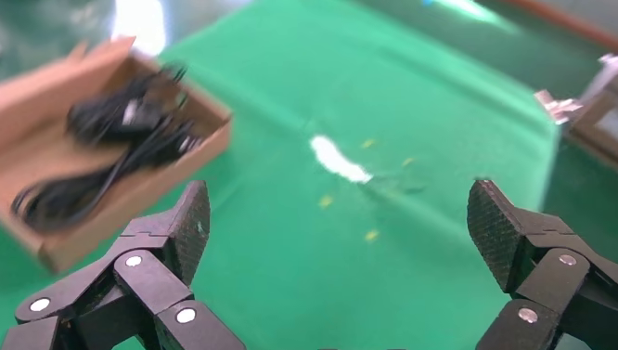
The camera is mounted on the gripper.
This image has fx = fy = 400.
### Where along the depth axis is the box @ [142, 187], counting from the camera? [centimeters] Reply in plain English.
Depth: 35.3 cm.

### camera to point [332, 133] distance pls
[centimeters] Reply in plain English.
About 47.4 cm from the camera.

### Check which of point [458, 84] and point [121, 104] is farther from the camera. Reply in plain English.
Point [458, 84] sits farther back.

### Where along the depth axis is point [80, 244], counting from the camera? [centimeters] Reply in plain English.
33.6 cm or so.

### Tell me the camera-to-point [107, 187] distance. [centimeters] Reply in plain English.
Approximately 36.4 cm.

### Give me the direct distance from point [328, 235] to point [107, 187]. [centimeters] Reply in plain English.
21.3 cm or so.

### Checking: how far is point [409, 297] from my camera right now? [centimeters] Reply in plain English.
Its depth is about 37.9 cm.

